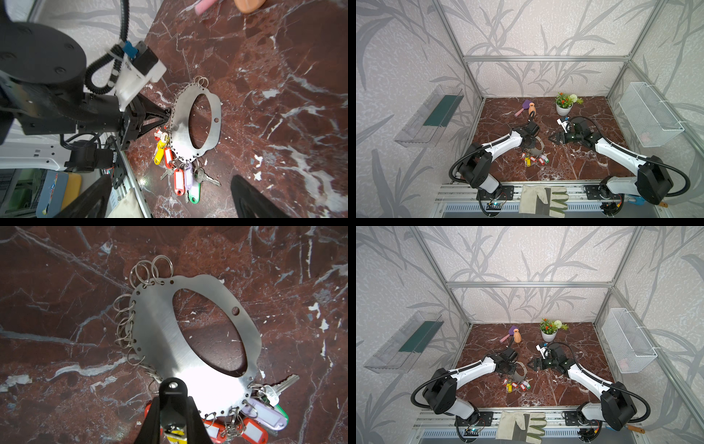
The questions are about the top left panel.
1. Before approaching the keys at x=178, y=181, how far must I move horizontally and vertically to be lined up? Answer in centimetres. Leave out the unit. Positive means right and up.
2.1, -15.5
2. Moving forward 5.7 cm along where it's aimed, does the hand stay short of the keys at x=178, y=181? (yes/no)
yes
